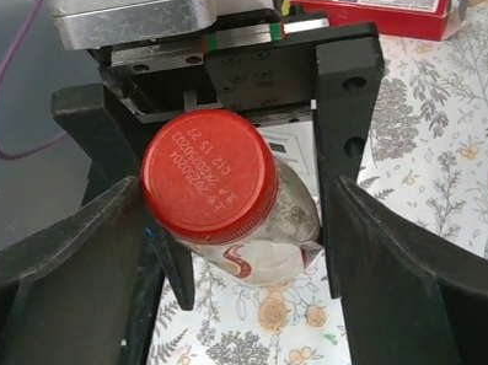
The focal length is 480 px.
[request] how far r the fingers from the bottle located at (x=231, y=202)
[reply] 0.016 m.
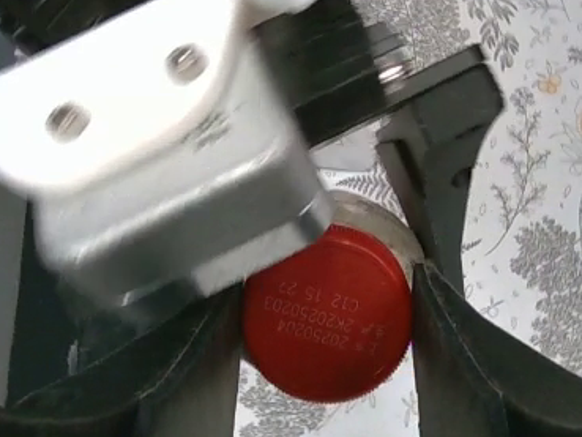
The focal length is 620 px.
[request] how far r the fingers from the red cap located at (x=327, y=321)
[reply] 0.015 m.
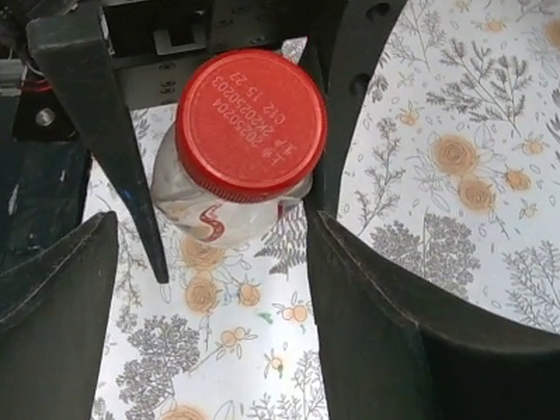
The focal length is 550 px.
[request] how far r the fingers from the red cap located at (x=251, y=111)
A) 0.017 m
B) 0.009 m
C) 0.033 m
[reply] C
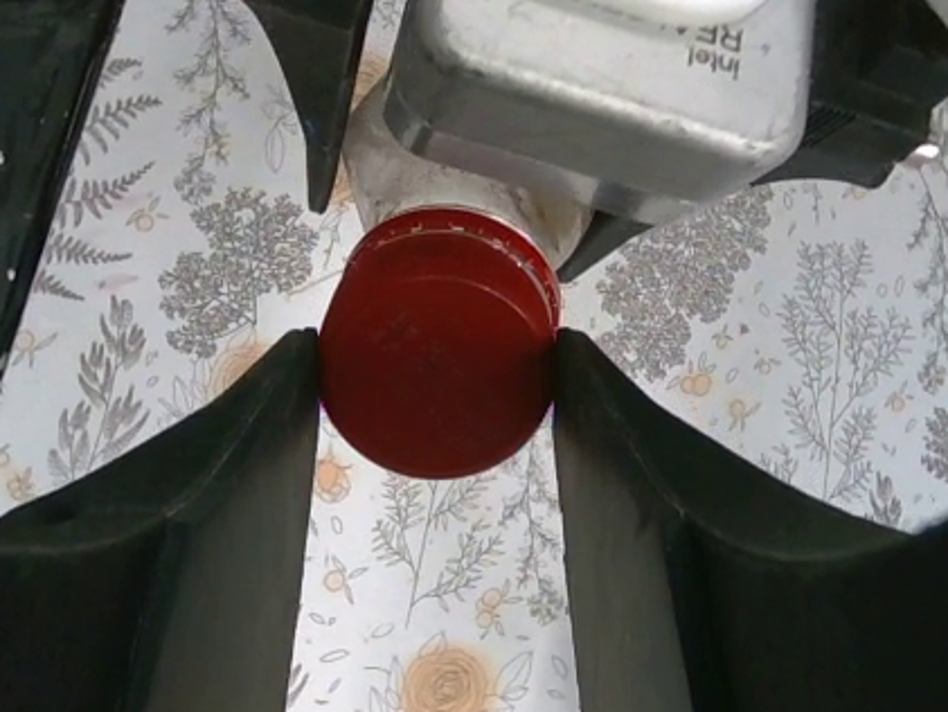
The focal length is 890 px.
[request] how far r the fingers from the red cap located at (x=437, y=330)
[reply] 0.012 m.
